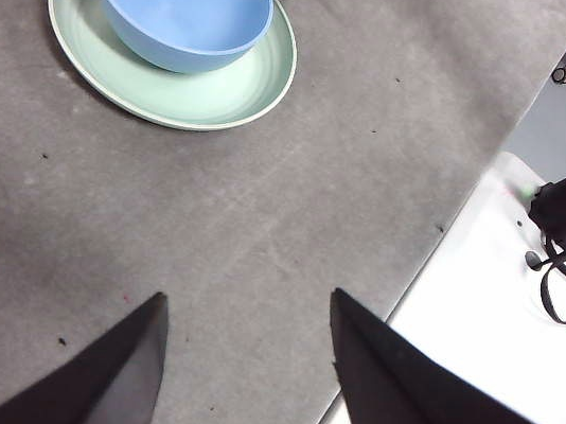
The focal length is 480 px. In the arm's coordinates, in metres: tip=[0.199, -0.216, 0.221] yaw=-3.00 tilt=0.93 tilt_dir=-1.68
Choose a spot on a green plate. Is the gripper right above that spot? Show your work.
Green plate: pixel (227, 98)
Going straight down, the gripper lands at: (147, 402)
Error right in the picture ≈ 0.039 m
Error up in the picture ≈ 0.234 m
Picture right, in the arm's axes = (cos(yaw), sin(yaw)) = (cos(-3.00), sin(-3.00)) = (-0.990, -0.141)
Picture up, in the arm's axes = (-sin(yaw), cos(yaw)) = (0.141, -0.990)
Move = error right × picture right + error up × picture up = 0.039 × (-0.990, -0.141) + 0.234 × (0.141, -0.990) = (-0.006, -0.237) m
Goal = tip + move = (0.199, -0.216) + (-0.006, -0.237) = (0.193, -0.453) m
Distance to move = √((-0.006)² + (-0.237)²) = 0.237 m
Lined up (within 0.02 m)? 0.237 ≥ 0.02, so no
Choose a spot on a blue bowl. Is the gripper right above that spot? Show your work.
Blue bowl: pixel (187, 2)
Going straight down, the gripper lands at: (147, 402)
Error right in the picture ≈ -0.004 m
Error up in the picture ≈ 0.321 m
Picture right, in the arm's axes = (cos(yaw), sin(yaw)) = (cos(-3.00), sin(-3.00)) = (-0.990, -0.141)
Picture up, in the arm's axes = (-sin(yaw), cos(yaw)) = (0.141, -0.990)
Move = error right × picture right + error up × picture up = -0.004 × (-0.990, -0.141) + 0.321 × (0.141, -0.990) = (0.049, -0.317) m
Goal = tip + move = (0.199, -0.216) + (0.049, -0.317) = (0.248, -0.533) m
Distance to move = √(0.049² + (-0.317)²) = 0.321 m
Lined up (within 0.02 m)? 0.321 ≥ 0.02, so no
